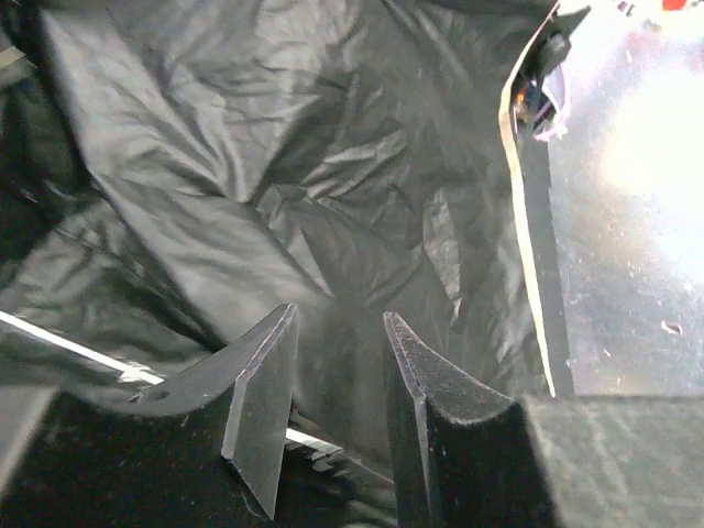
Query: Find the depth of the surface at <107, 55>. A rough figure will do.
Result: Depth: 0.18 metres.
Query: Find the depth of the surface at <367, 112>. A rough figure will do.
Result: Depth: 0.23 metres.
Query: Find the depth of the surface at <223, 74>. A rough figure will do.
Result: Depth: 0.19 metres.
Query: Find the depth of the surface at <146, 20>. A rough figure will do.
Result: Depth: 0.19 metres.
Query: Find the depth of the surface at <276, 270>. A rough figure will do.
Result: Depth: 0.17 metres.
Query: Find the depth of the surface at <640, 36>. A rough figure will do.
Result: Depth: 0.65 metres.
